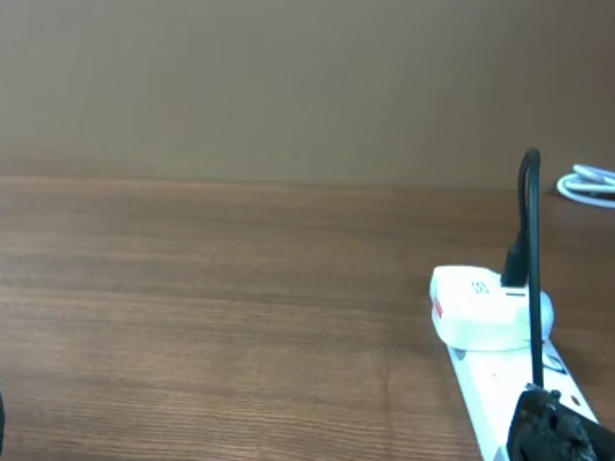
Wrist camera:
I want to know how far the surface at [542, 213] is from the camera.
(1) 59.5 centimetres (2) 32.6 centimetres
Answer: 1
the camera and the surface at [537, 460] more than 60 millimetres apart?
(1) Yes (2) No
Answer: 1
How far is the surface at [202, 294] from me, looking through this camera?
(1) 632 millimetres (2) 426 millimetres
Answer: 2
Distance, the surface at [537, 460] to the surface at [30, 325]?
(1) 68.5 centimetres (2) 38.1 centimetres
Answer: 2
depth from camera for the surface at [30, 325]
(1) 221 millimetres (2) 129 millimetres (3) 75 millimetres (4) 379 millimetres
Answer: 4
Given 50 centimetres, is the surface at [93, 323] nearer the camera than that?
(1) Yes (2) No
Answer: 1
